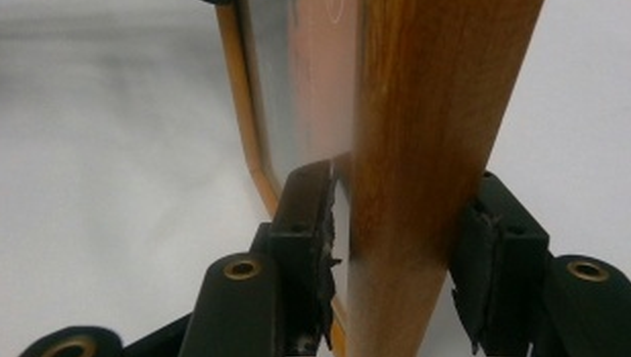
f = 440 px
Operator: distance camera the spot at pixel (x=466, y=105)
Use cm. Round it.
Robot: Roughly 7 cm.
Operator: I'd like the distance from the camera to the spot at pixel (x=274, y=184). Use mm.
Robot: Roughly 192 mm.
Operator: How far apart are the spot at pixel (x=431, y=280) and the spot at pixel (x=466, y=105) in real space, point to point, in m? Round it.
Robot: Roughly 0.04 m.
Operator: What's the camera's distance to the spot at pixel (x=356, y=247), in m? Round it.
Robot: Roughly 0.09 m.
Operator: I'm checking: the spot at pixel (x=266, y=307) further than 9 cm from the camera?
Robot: No.
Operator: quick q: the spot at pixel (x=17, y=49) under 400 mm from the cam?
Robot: Yes.
